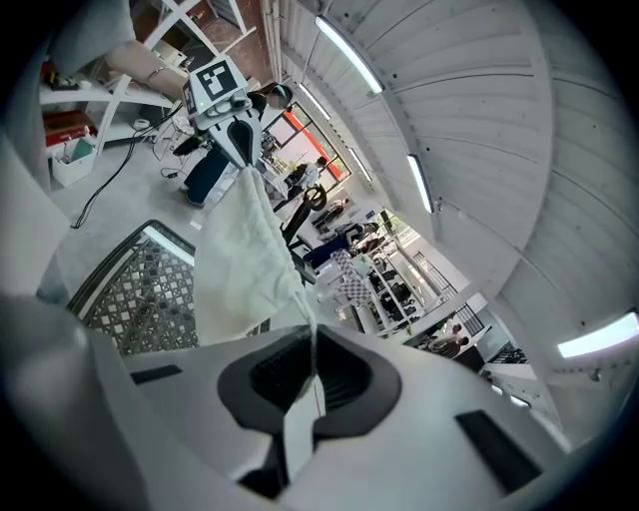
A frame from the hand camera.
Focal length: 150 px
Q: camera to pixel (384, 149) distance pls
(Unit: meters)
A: about 2.87 m
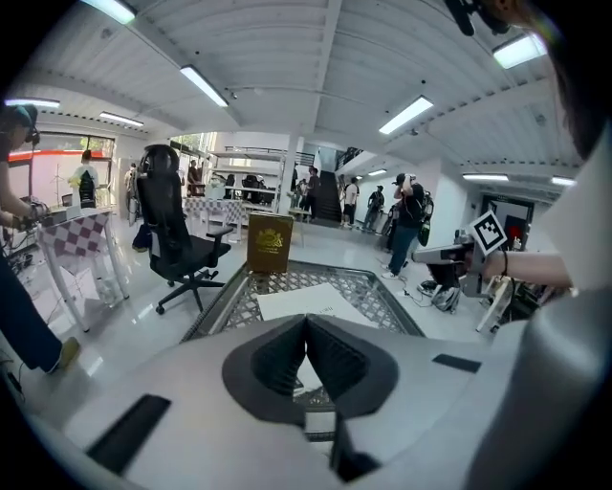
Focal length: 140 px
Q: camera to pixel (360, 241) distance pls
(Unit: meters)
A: about 4.30 m
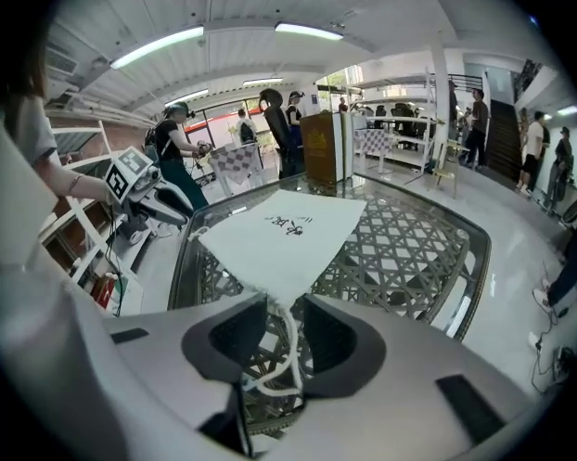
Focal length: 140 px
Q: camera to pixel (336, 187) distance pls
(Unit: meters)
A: about 0.44 m
